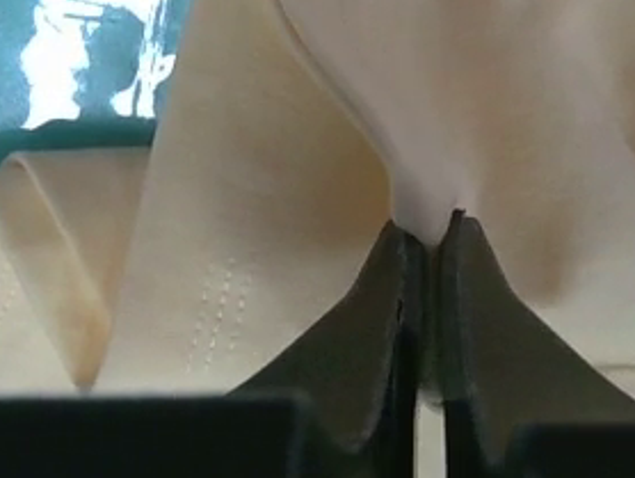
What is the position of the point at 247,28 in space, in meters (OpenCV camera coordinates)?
(-0.012, -0.037, 0.160)

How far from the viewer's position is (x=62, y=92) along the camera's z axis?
173 mm

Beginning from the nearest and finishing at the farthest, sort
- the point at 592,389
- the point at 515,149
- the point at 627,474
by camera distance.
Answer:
1. the point at 627,474
2. the point at 592,389
3. the point at 515,149

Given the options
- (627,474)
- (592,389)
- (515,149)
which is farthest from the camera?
(515,149)

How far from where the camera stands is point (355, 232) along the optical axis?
168 millimetres

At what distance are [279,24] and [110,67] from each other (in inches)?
1.36

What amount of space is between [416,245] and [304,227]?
4.3 centimetres

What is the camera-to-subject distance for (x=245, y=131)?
164mm

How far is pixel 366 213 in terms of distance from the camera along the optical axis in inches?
6.59

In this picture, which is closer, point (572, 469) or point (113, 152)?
point (572, 469)

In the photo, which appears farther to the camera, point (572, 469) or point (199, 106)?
point (199, 106)

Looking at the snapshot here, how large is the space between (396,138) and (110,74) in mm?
55

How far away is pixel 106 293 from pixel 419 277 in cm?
7.9

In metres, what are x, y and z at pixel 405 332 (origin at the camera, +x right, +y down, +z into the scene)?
(0.010, 0.010, 0.099)

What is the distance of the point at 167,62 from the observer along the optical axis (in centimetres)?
17.2

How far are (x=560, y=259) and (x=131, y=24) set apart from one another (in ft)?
0.30

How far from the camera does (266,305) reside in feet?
0.56

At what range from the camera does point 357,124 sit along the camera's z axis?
6.34 inches

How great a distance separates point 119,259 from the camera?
17.5 centimetres

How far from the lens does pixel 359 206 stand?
0.17 m

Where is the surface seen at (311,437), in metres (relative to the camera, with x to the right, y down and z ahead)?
(0.000, 0.008, 0.040)

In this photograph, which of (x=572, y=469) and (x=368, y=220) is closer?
(x=572, y=469)
